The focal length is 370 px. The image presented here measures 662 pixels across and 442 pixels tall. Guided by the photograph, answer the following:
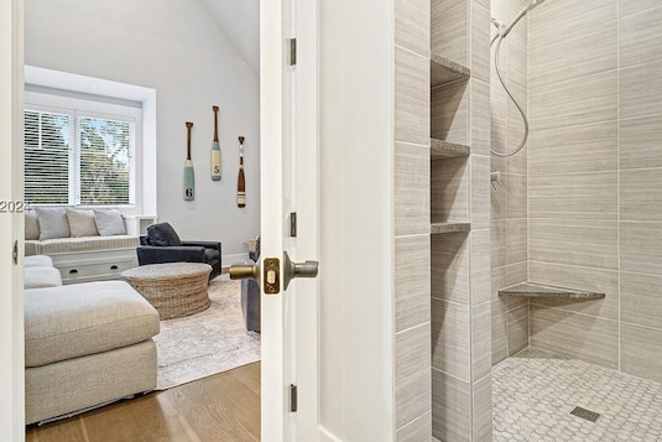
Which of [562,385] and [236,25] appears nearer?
[562,385]

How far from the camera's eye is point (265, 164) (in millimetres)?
767

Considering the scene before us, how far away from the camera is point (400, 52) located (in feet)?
3.80

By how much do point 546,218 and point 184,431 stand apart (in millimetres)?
2405

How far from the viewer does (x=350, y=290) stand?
128 centimetres

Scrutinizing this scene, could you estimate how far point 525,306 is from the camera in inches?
98.5

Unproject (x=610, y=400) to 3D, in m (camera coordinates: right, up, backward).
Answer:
(1.40, -0.89, -1.87)

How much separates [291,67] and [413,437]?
1238 millimetres

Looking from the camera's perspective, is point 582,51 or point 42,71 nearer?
point 582,51

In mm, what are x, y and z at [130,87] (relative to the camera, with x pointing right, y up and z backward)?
(-2663, 1781, -4815)

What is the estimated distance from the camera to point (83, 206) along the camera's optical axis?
5.12 metres

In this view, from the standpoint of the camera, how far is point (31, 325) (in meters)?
1.64

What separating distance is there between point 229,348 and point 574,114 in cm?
272

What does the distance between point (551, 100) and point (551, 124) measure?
0.50ft

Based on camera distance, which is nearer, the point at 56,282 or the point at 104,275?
the point at 56,282

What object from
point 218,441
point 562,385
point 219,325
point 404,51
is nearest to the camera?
point 404,51

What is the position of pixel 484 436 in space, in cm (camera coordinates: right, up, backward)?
(61, -86, -150)

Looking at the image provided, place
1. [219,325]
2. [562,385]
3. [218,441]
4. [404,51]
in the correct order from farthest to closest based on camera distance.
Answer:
[219,325], [562,385], [218,441], [404,51]

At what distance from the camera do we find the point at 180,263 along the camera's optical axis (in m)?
3.71

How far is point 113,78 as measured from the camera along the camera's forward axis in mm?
4641

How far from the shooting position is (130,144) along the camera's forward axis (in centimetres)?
540

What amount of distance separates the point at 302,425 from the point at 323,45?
1356 mm

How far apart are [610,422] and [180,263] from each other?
347 cm
